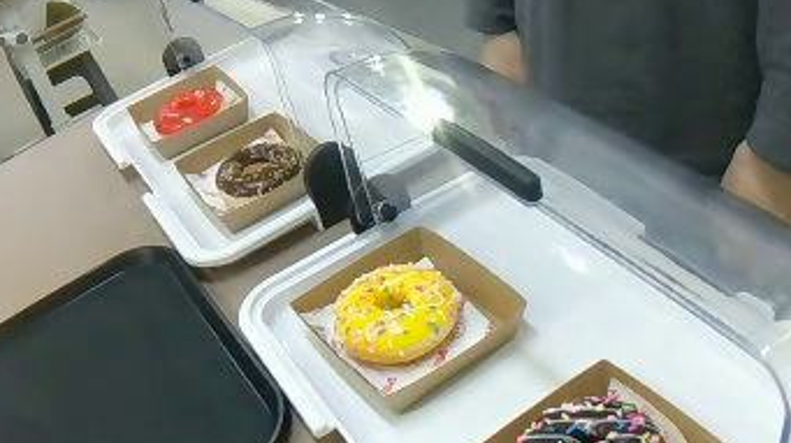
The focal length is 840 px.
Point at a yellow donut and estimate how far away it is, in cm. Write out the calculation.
Pixel: (397, 309)
Endpoints: (335, 314), (458, 314)
Size in the image = 458 - 335 = 123 px
Actual size: about 8.9 cm
Distance from the camera = focal length * actual size / size in the image = 840 * 8.9 / 123 = 60.8 cm
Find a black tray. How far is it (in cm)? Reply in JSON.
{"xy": [114, 402], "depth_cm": 65.4}
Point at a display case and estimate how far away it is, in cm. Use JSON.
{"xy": [465, 135], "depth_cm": 45.4}
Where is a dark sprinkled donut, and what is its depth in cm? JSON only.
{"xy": [258, 168], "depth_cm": 81.8}
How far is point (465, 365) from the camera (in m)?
0.574
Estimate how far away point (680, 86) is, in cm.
60.6
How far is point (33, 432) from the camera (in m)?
0.654
